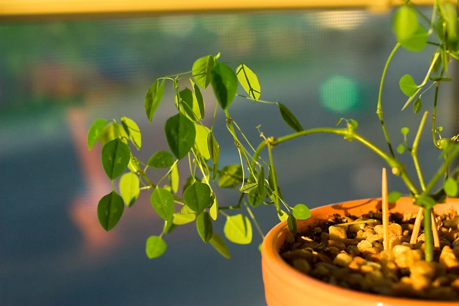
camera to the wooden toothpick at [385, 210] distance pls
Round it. 35 cm
